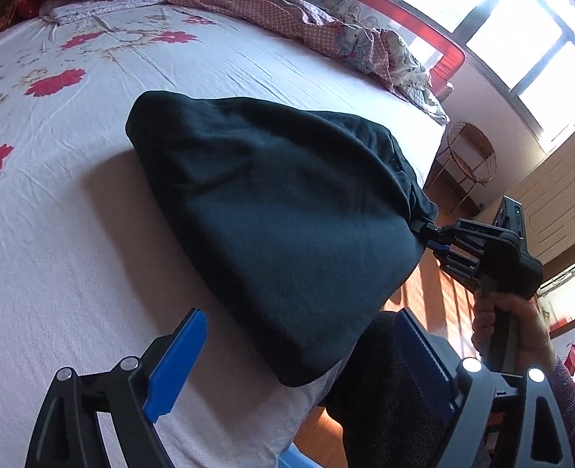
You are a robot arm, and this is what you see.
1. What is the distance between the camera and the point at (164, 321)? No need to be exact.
15 cm
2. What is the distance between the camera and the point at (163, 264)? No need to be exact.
18 cm
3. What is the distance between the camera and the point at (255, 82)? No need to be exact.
39 cm
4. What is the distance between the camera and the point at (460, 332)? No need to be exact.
107 cm
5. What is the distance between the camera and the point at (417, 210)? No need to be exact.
29 cm
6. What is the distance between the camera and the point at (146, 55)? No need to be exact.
33 cm
